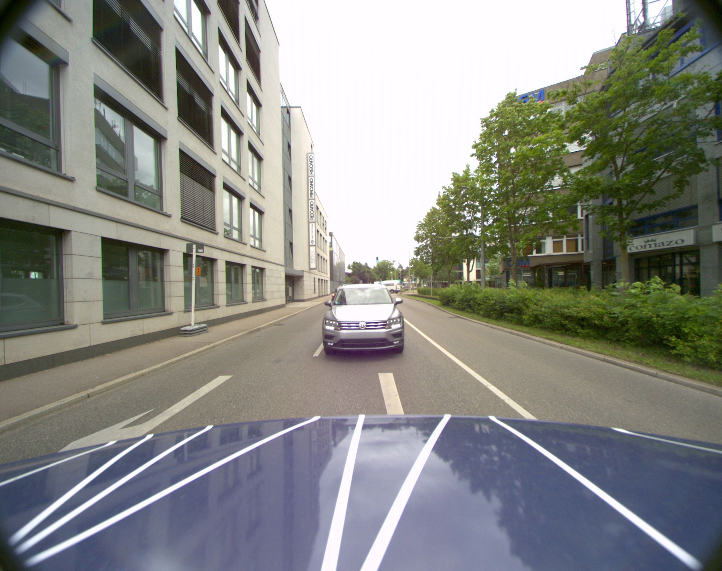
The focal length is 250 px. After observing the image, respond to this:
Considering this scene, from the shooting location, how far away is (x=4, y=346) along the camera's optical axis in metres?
4.29

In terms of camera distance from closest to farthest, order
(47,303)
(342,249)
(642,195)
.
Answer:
(47,303)
(642,195)
(342,249)

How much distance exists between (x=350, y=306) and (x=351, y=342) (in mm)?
2601

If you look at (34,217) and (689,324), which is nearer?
(689,324)

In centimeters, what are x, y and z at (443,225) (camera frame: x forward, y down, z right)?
(2816, -695, 898)

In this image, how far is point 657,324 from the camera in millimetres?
4788

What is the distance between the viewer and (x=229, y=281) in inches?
475

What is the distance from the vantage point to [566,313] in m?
6.93

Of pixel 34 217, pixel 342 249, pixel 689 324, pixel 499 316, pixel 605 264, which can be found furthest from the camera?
pixel 342 249

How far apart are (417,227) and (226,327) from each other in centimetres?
3564

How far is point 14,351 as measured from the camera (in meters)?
4.44

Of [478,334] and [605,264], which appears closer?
[478,334]

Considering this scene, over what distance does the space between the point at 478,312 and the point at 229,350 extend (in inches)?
420

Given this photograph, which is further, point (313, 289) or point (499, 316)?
point (313, 289)

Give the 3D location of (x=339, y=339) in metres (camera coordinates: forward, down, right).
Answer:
(5.03, 1.02, -0.46)

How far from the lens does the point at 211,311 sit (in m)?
10.2

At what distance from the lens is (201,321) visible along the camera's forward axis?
955cm

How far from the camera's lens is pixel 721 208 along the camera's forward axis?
430 inches

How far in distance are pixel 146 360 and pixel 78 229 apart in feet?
10.5

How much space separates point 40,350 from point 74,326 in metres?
0.68

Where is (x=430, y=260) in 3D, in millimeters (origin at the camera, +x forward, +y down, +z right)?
(44197, -4768, 11844)

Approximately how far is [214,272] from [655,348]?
13394mm

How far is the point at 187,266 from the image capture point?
8408 mm
